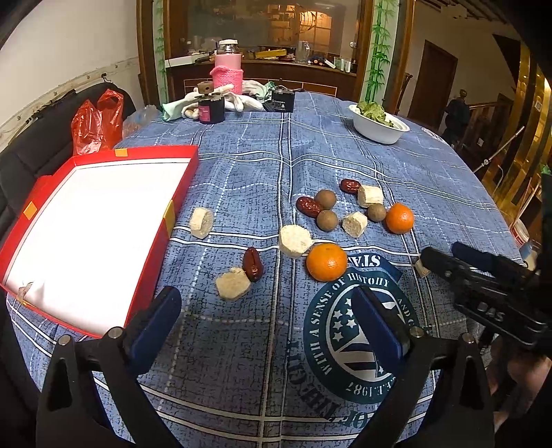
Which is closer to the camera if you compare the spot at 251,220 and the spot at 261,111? The spot at 251,220
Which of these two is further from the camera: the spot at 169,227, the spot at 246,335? The spot at 169,227
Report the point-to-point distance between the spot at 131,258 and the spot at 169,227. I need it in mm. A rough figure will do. 49 millimetres
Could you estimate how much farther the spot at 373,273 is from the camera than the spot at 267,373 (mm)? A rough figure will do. 59 millimetres
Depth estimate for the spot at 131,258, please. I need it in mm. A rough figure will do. 167 millimetres
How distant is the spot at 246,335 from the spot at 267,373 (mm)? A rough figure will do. 31 millimetres
